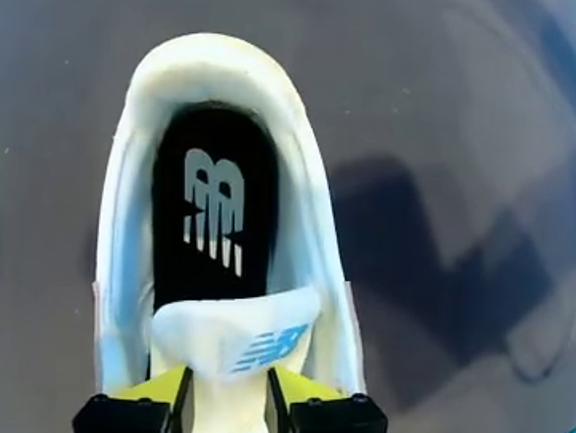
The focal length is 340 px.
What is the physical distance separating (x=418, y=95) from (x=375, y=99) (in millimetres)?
36

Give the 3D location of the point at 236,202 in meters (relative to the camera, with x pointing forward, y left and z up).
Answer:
(0.157, 0.024, 0.007)

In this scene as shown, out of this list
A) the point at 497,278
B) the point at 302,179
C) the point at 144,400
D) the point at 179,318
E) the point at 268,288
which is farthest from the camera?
the point at 497,278

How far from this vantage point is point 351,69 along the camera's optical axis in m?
0.211

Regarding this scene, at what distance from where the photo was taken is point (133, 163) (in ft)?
0.366

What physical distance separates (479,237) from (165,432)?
9.40 inches

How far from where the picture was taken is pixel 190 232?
15.5 cm

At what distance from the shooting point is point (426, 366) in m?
0.218

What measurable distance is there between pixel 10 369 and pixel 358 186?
0.285 metres

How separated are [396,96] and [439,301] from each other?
143 mm

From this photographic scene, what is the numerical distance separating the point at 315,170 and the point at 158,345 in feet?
0.262

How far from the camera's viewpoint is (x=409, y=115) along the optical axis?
0.711 feet

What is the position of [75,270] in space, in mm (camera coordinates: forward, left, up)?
(181, 133, -34)

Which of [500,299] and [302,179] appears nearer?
[302,179]

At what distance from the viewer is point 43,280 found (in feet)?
0.581

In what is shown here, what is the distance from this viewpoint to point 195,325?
0.319 ft

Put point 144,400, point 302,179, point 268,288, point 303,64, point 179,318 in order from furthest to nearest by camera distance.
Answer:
point 303,64 > point 268,288 > point 302,179 > point 179,318 > point 144,400

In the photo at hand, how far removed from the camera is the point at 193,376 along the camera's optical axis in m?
0.101

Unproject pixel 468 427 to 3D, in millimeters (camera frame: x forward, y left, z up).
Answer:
(227, -171, -179)

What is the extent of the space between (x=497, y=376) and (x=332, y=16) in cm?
31.4

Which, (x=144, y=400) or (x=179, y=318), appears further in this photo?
(x=179, y=318)

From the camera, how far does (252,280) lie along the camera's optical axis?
0.525ft

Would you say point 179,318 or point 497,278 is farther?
point 497,278
